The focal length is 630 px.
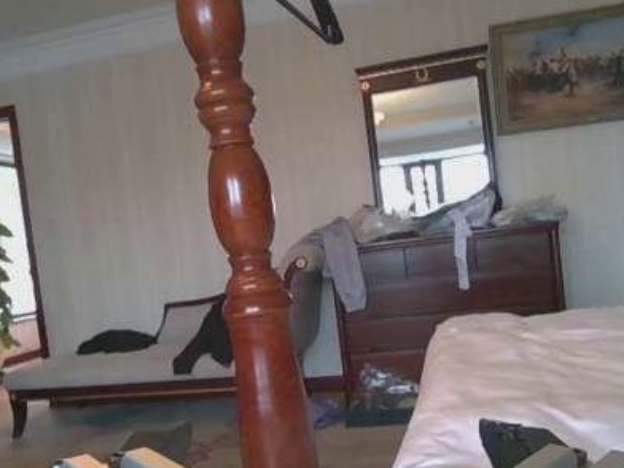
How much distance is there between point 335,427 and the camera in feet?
9.994

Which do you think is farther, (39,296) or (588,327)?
(39,296)

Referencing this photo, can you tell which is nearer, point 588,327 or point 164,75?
point 588,327

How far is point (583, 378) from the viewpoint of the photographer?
0.998 m

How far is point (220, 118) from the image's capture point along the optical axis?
2.556ft

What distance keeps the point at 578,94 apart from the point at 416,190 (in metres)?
1.022

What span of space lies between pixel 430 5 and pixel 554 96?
879mm

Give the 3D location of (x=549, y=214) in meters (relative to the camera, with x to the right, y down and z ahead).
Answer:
(1.185, -0.096, 3.153)

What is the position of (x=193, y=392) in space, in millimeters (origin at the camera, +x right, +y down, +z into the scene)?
(-630, 842, 3267)

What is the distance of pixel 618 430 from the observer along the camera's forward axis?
0.728 meters

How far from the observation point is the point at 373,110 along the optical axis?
12.356 feet

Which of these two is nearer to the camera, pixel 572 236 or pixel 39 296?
pixel 572 236

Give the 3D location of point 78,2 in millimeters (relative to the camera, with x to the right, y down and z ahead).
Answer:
(-1388, -1373, 3824)

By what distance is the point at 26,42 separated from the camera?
4314mm

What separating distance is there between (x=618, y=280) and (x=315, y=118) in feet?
6.492

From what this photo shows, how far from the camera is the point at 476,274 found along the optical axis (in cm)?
321.0

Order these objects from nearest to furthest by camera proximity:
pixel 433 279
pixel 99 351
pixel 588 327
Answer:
1. pixel 588 327
2. pixel 433 279
3. pixel 99 351

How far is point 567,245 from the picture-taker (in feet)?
11.699

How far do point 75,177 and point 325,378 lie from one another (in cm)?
215.4

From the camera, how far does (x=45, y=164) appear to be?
170.15 inches

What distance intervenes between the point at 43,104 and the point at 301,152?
72.92 inches

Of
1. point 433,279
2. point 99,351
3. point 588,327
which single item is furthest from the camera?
point 99,351

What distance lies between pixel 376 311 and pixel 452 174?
95.5 centimetres
